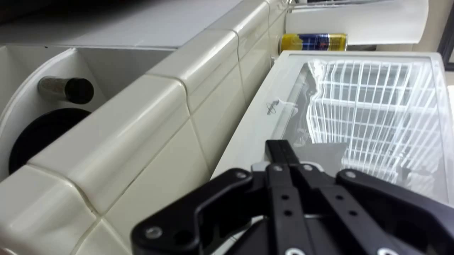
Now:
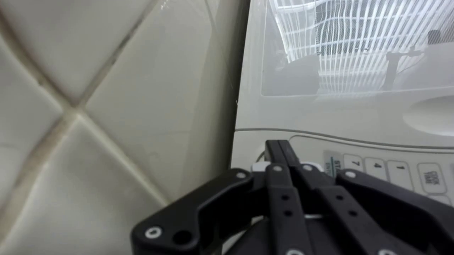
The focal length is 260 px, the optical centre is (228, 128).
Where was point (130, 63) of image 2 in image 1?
[130, 193]
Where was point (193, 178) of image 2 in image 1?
hidden
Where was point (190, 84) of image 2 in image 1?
[168, 190]
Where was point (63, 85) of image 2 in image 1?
[97, 212]
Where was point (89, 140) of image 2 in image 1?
[101, 230]
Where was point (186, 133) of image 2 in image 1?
hidden
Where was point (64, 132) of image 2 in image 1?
[93, 228]
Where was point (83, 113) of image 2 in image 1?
[102, 220]
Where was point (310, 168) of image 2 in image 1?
on the gripper
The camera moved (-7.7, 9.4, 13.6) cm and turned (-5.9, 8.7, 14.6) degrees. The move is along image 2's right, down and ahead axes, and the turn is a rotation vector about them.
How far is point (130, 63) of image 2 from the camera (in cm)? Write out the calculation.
Match in image 1: (130, 193)
Lens distortion: small
With the camera's turn undone = (130, 193) rotated by (5.9, -8.7, -14.6) degrees = (103, 197)
Shift in y = 197 - 63 = 134 px
Pixels from centre = 197 - 128 = 69 px
Depth = (focal length × move down - pixels from centre × move ahead) / shift = (260 × 9.4 - 69 × 13.6) / 134 = (2444 - 938.4) / 134 = 1505.6 / 134 = 11.2 cm
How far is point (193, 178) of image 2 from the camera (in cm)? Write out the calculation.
Match in image 1: hidden, so can't triangulate
Depth ≈ 16.8 cm
